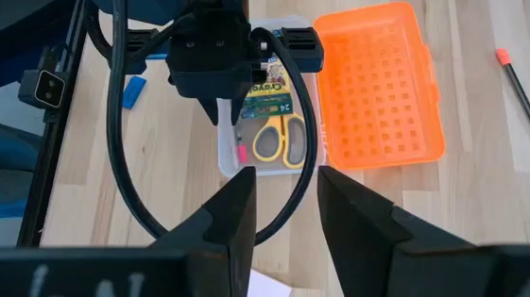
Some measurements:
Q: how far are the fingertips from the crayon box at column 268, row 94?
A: Around 11.2 inches
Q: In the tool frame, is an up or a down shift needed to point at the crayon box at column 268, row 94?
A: Down
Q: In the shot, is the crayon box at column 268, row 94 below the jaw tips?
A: No
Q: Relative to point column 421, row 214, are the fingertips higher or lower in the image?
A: Higher
